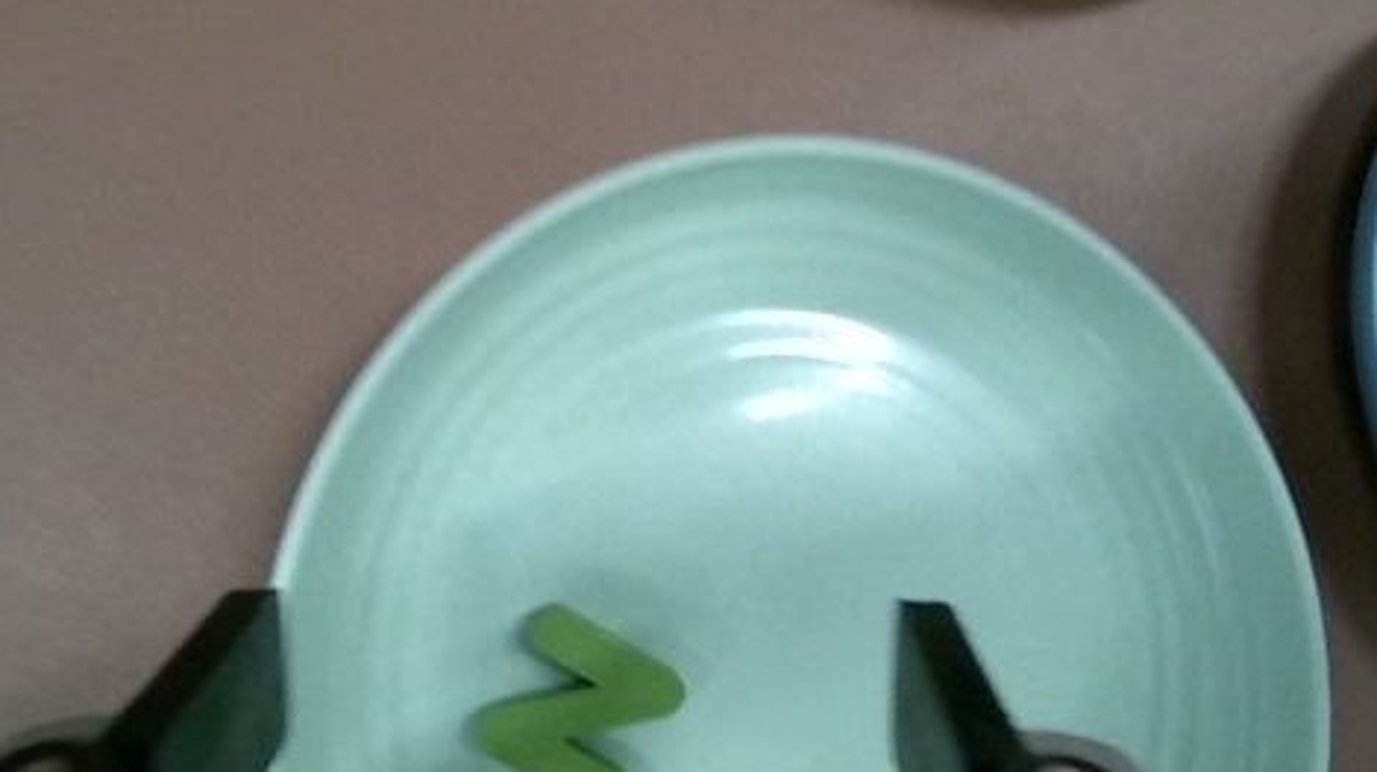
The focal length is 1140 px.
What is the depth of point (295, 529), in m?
0.19
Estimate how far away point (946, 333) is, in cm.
23.5
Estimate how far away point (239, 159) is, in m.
0.23
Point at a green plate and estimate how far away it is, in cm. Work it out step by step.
Position in the image: (773, 388)
Endpoints: (289, 531), (1299, 531)
Apparent size = 1299 - 289 = 1010 px
Actual size ≈ 19.0 cm
Distance = focal length · actual size / apparent size = 1140 · 19.0 / 1010 = 21.4 cm
